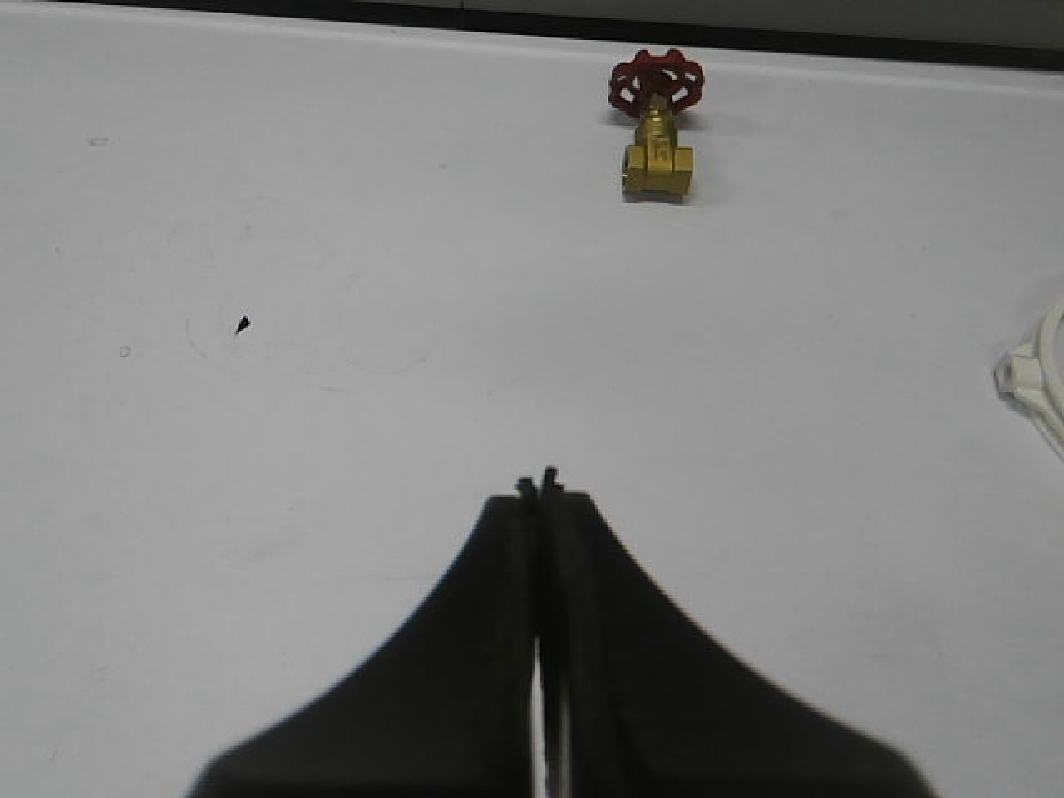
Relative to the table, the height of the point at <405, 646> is 238 millimeters.
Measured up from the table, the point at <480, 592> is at 227 millimeters.
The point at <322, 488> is 0 millimeters above the table.
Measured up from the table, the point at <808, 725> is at 251 millimeters.
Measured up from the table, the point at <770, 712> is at 249 millimeters.
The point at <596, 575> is 227 millimeters above the table.
